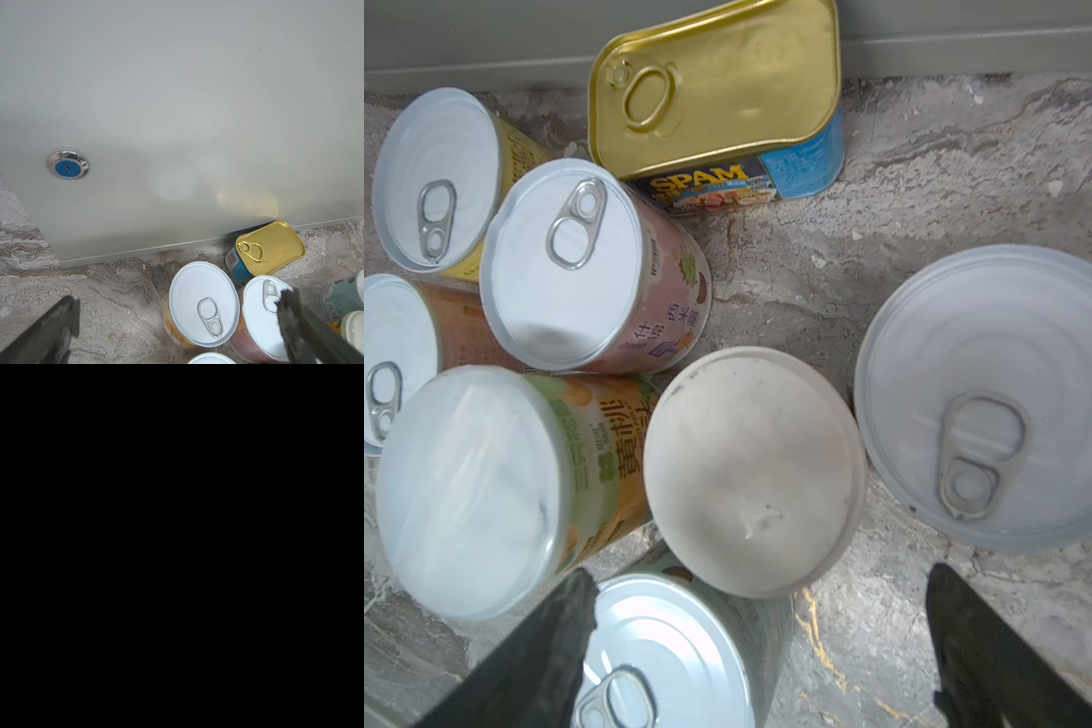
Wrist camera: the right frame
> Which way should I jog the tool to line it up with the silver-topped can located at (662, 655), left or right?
The silver-topped can located at (662, 655)? left.
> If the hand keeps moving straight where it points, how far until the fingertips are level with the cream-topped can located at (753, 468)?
It's 0.026 meters.
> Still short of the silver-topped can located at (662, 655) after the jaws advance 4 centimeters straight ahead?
no
